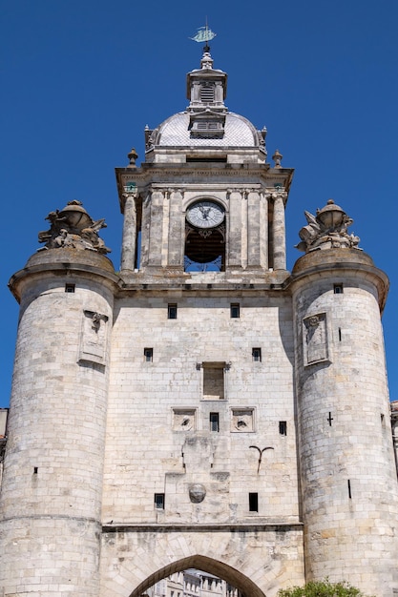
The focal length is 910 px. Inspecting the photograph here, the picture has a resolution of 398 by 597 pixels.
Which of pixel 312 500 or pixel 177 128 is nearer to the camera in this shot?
pixel 312 500

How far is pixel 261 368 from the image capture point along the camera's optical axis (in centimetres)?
2978

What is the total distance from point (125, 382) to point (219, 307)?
416cm

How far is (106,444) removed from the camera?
93.6 feet

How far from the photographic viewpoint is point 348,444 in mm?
26969

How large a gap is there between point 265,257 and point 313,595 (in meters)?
13.1

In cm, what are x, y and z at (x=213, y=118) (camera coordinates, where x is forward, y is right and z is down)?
(3697, 58, -733)

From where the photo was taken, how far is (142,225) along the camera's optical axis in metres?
34.0

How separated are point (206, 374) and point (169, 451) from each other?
3.04 meters

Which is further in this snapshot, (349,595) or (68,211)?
(68,211)

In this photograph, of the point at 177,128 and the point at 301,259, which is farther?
the point at 177,128

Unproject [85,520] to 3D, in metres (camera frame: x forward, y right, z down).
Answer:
(26.33, -3.30, 6.44)

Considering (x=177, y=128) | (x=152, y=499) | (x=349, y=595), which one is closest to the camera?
(x=349, y=595)

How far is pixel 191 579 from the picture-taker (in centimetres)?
6319

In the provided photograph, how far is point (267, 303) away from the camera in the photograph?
3089 centimetres

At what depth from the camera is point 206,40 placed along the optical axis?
42.2 m

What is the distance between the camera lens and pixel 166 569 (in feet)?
89.0

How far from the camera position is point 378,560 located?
2544cm

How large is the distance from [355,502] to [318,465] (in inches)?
63.4

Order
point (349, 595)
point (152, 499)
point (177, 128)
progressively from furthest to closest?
point (177, 128), point (152, 499), point (349, 595)

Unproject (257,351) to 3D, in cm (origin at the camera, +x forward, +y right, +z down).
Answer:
(3012, 193, 176)

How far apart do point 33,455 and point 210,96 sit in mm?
18496

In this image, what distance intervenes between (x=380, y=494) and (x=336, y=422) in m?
2.49
